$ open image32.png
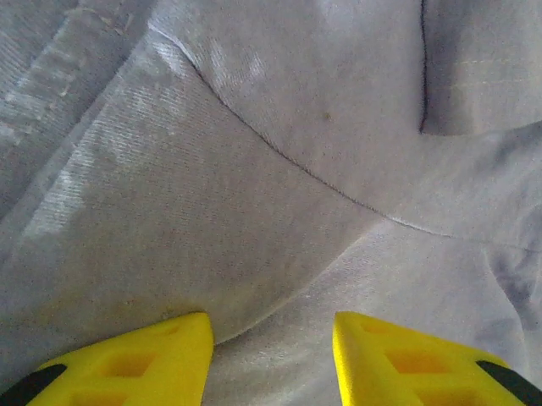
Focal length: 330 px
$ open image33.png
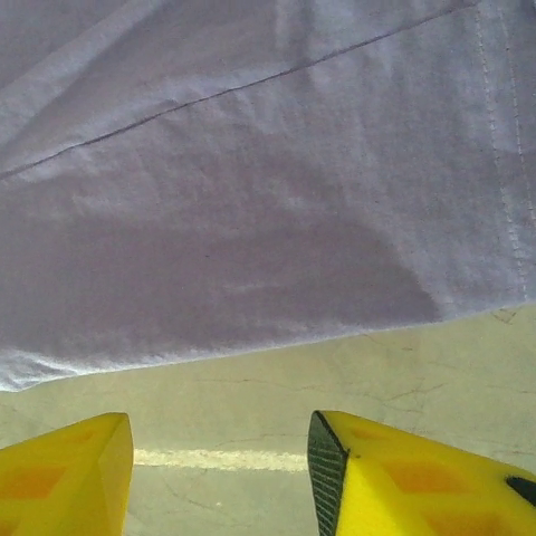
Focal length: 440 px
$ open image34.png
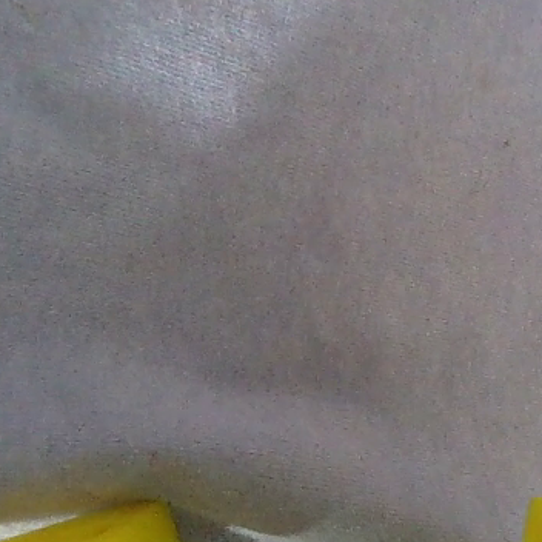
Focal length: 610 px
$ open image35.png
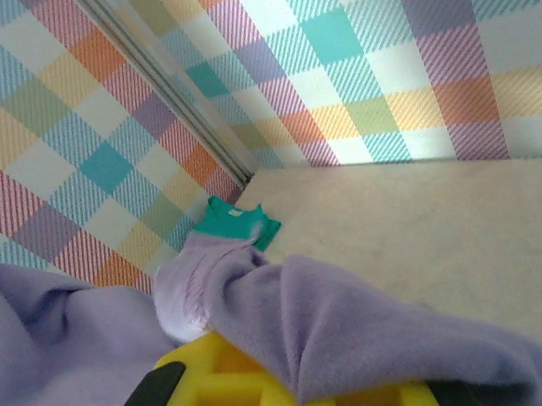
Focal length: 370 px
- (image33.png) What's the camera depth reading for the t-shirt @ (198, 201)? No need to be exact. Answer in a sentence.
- That's 177 mm.
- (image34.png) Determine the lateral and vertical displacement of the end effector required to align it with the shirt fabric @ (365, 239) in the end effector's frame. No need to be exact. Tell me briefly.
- Just 3 mm to the right and 38 mm up.
